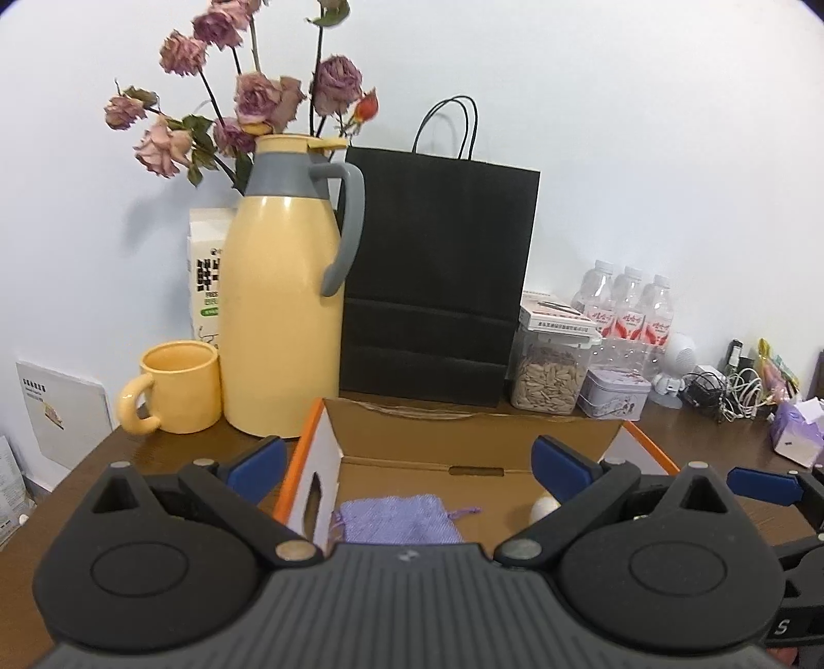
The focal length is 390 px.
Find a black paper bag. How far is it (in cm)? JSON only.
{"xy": [438, 288], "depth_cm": 49.5}
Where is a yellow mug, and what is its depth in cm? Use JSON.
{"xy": [175, 386], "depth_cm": 34.5}
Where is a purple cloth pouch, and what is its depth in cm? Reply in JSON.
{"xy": [399, 525], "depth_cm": 28.4}
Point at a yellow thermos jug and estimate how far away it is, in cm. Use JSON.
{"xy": [284, 319], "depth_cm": 35.5}
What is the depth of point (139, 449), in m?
0.32
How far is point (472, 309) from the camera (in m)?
0.50
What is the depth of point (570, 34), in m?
0.46
